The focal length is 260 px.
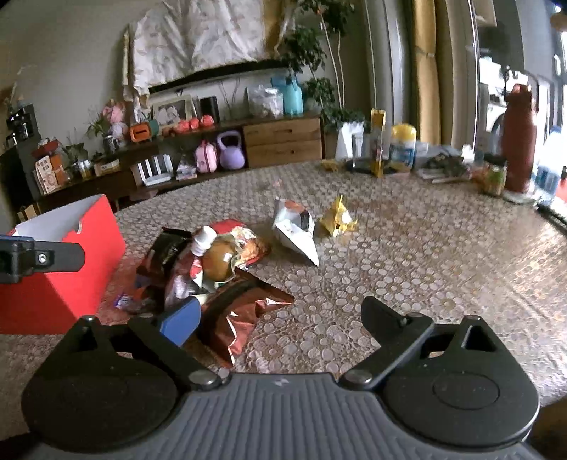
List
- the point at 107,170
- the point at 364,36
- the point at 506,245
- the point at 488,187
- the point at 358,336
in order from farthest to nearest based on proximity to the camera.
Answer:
the point at 107,170 → the point at 364,36 → the point at 488,187 → the point at 506,245 → the point at 358,336

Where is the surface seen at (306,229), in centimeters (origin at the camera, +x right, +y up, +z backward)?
(3.4, 1.0, -35.5)

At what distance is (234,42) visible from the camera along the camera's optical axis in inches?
56.19

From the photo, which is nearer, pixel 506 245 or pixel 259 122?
pixel 506 245

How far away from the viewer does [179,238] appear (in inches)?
12.05

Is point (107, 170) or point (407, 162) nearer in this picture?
point (407, 162)

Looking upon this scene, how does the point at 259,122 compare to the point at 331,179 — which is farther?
the point at 259,122

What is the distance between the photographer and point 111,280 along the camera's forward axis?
0.353 meters

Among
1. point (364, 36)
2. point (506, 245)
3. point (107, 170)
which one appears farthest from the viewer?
point (107, 170)

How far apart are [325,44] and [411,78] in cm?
62.3

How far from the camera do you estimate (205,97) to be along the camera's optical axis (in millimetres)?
1690

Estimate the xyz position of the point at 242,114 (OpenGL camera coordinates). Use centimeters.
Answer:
(-28.6, 93.1, -186.1)

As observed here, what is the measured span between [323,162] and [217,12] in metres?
1.577

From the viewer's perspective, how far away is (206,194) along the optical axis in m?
0.586

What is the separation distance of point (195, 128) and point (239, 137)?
1.121 feet

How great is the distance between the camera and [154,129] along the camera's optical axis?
167.5 centimetres

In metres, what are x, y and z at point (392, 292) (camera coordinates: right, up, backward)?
(0.127, -0.063, -0.279)

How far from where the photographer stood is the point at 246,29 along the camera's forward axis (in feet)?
4.623

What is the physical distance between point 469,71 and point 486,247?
1.494 meters

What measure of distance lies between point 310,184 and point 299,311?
0.353 m

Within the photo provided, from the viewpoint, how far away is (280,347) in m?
0.239

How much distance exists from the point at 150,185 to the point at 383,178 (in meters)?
1.744

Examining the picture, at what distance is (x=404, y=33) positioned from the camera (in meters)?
1.195
